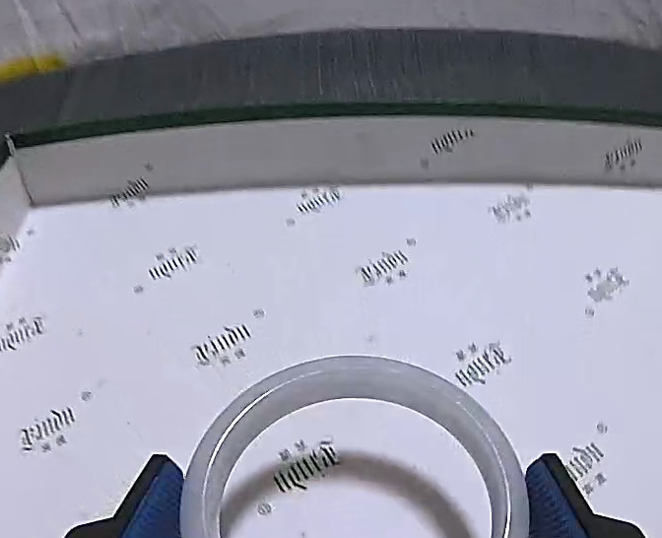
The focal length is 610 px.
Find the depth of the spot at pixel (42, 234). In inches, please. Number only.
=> 9
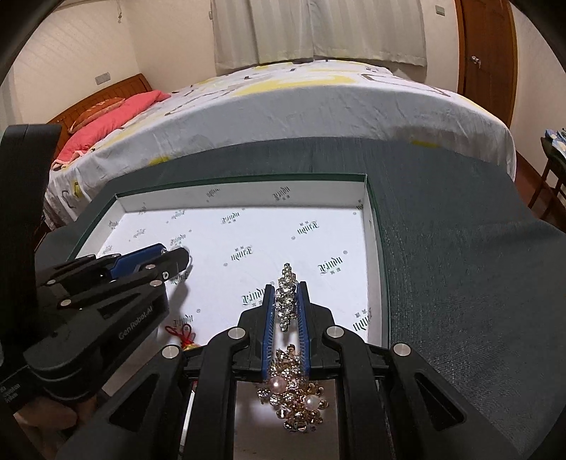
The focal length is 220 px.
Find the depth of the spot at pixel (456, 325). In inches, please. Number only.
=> 4
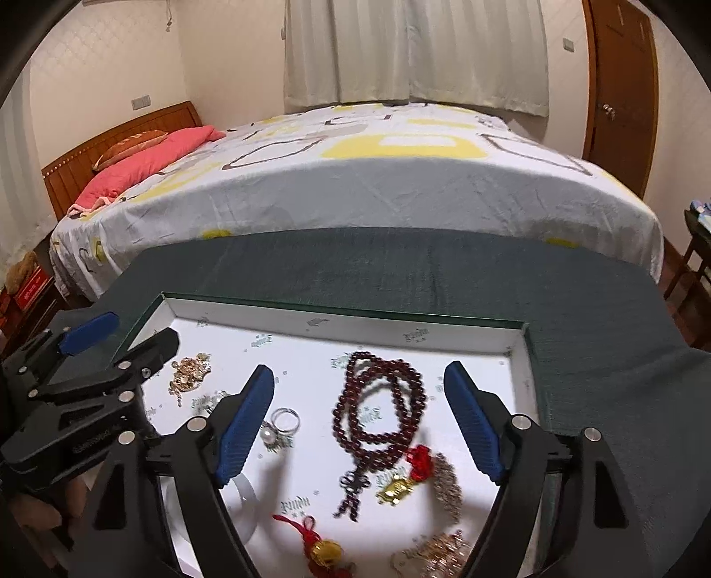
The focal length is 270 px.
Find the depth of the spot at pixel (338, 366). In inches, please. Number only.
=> 8
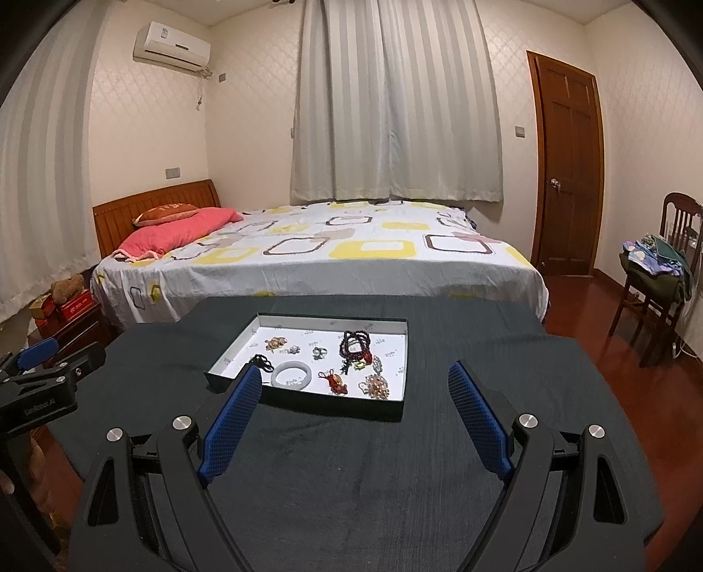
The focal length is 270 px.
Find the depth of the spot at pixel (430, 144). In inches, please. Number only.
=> 67
